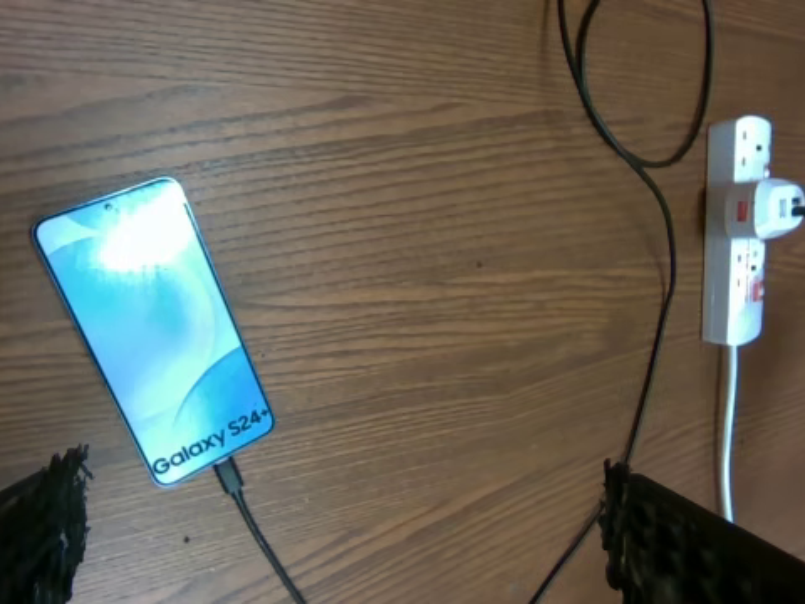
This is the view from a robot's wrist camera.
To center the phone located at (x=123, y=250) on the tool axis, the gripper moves 0.116 m left and 0.027 m down.
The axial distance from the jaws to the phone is 0.192 m.
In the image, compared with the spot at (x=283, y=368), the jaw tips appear lower.
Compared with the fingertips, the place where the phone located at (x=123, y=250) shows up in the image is higher.
